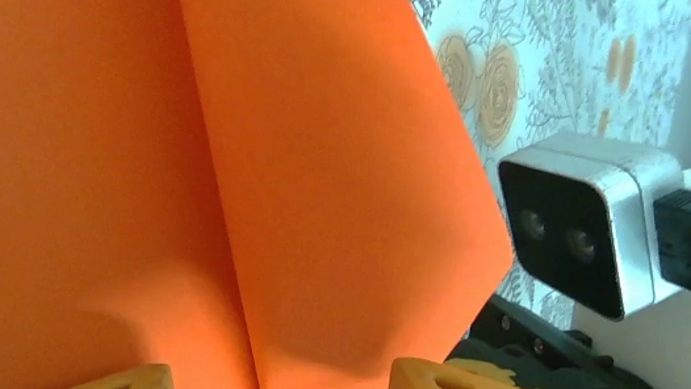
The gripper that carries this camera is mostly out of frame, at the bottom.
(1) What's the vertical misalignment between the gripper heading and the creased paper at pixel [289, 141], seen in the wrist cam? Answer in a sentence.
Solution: In the gripper frame, the vertical correction needed to align with the creased paper at pixel [289, 141] is 4.5 centimetres up.
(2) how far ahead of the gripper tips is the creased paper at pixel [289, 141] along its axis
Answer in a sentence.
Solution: The approach-axis offset between the TCP and the creased paper at pixel [289, 141] is 0.6 centimetres.
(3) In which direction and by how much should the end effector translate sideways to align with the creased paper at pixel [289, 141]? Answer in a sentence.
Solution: The sideways correction needed to align the end effector with the creased paper at pixel [289, 141] is 0.1 centimetres to the right.
